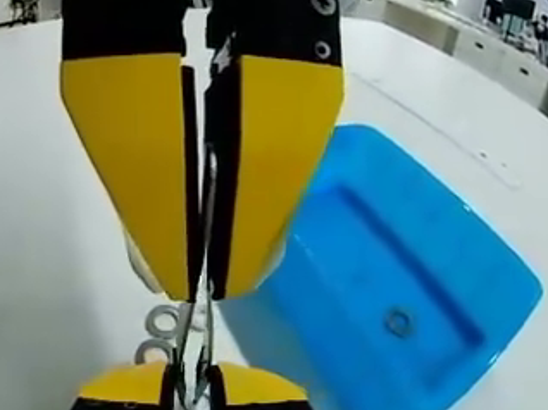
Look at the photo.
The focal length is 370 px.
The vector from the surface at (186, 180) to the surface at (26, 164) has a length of 240 millimeters.
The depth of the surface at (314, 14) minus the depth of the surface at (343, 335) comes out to -71 millimeters.
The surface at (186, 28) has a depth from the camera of 585 millimeters.
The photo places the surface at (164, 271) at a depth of 66 millimeters.
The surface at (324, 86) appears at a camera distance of 65 millimeters.
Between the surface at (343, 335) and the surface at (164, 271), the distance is 92 millimeters.
